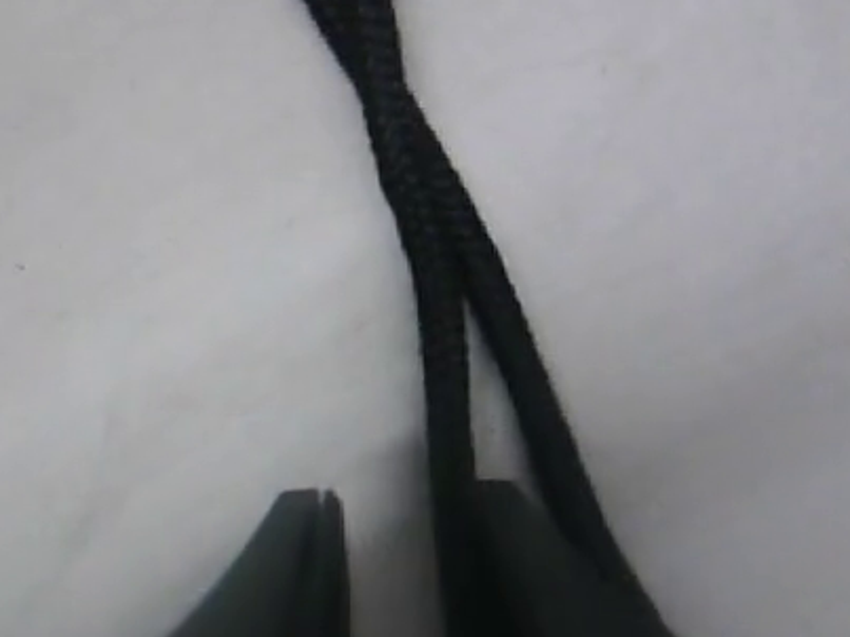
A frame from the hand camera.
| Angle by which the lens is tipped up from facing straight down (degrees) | 7 |
